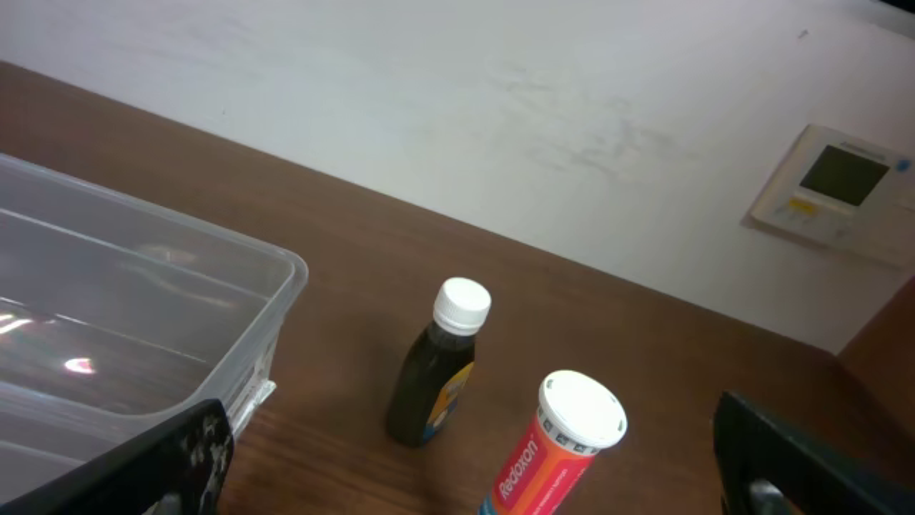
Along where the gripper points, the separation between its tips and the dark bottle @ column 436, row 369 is 145 millimetres.
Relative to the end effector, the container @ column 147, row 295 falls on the left.
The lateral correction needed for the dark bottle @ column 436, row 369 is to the left.
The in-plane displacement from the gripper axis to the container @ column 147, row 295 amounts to 187 millimetres to the left and 67 millimetres down.
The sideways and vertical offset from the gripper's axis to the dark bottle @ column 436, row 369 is 11 millimetres to the left and 100 millimetres down.
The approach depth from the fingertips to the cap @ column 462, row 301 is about 151 millimetres.
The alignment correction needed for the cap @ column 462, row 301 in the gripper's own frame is 4 millimetres to the right and 58 millimetres down.
